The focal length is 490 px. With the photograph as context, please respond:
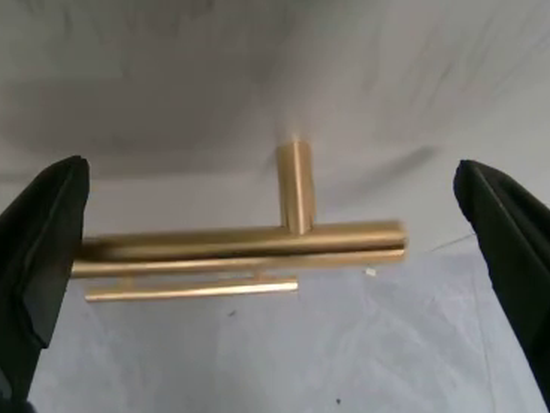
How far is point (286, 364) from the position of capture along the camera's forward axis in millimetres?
570

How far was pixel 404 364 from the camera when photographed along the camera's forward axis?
1.907ft

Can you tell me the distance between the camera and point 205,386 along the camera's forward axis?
1.830 feet

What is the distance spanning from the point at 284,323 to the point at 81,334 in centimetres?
23.6

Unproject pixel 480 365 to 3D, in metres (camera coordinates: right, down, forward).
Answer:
(0.234, 0.183, 0.588)

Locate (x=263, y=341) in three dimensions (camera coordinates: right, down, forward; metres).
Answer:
(-0.016, 0.157, 0.572)

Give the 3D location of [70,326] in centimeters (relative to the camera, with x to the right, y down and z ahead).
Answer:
(-24.0, 14.1, 55.7)

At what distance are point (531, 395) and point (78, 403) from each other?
514mm

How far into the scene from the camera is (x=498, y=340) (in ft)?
1.96

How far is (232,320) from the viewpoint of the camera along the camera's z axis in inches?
22.58

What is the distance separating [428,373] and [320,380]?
0.12 meters

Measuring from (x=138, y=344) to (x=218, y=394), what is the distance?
0.11m

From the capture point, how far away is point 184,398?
21.78 inches

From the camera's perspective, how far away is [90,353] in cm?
55.4

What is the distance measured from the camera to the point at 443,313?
0.60 m

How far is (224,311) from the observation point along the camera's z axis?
1.884 feet
